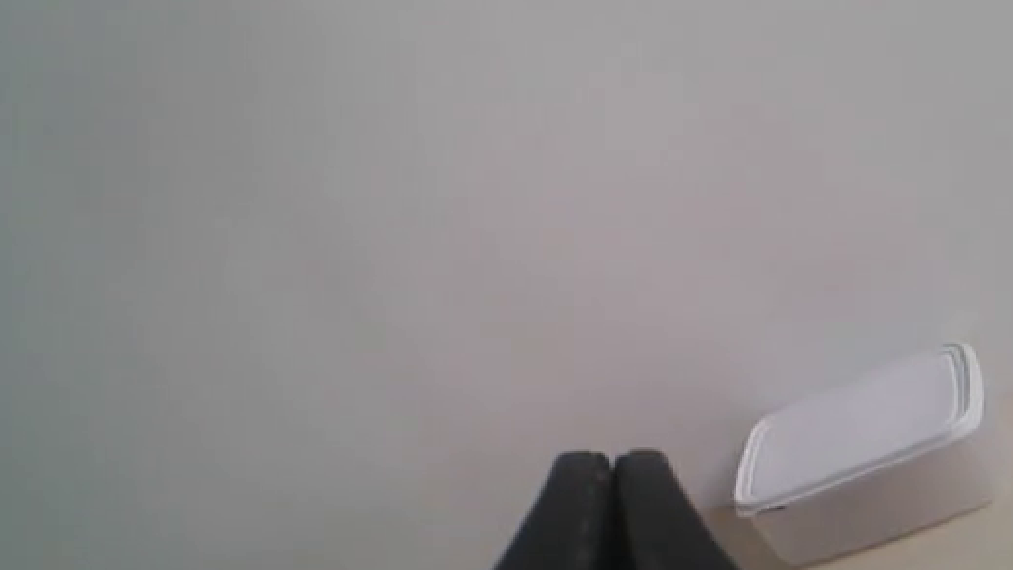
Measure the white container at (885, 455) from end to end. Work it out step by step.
Real span ≈ 17.9 cm
Edges: (736, 504), (982, 419)
Span in pixels = √((982 - 736)² + (504 - 419)²) = 260 px
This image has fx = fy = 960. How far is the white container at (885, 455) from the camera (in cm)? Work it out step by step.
Distance from the camera = focal length · real span / span in pixels = 960 · 17.9 / 260 = 66.1 cm
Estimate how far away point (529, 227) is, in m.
0.767
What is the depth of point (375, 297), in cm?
83.0
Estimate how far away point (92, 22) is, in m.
0.788
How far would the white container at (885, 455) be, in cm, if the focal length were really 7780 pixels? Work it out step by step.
Distance from the camera = focal length · real span / span in pixels = 7780 · 17.9 / 260 = 535.6 cm
